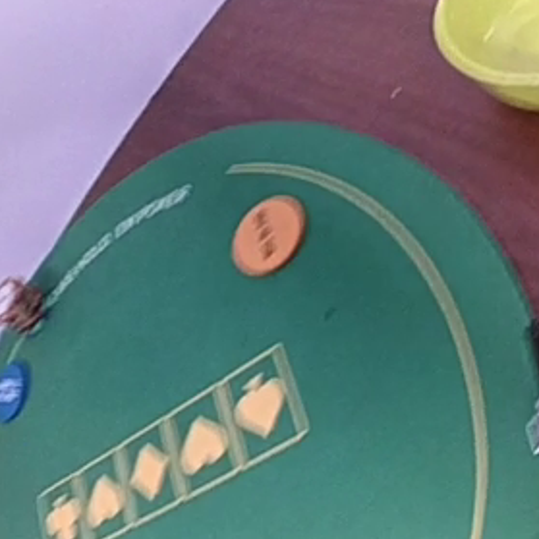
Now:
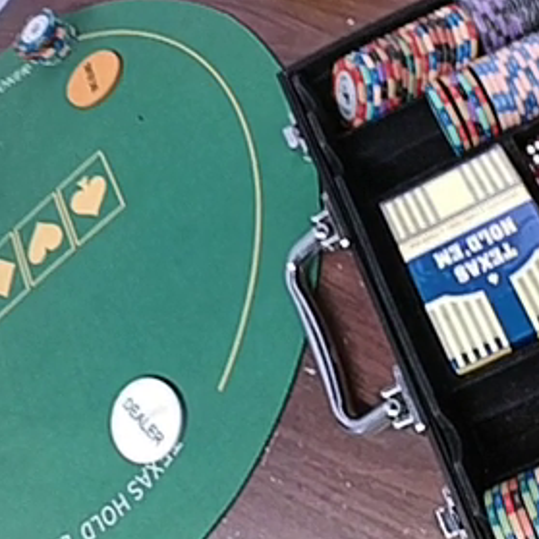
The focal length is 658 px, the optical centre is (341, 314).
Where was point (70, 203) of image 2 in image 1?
[236, 407]
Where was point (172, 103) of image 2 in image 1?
[372, 304]
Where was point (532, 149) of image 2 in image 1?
out of view
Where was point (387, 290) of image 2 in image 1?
out of view
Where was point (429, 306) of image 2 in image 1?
out of view
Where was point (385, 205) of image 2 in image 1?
out of view
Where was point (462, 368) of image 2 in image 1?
out of view
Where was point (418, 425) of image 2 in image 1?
out of view
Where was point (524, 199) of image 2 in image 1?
out of view
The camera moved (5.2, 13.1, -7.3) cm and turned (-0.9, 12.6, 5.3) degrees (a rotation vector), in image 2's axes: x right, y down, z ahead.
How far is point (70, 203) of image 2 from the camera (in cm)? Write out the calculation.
Match in image 1: (236, 407)
Lens distortion: too large to triangulate
Estimated depth ≈ 41.8 cm
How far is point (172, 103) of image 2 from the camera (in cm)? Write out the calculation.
Match in image 1: (372, 304)
Lens distortion: too large to triangulate
Estimated depth ≈ 41.1 cm
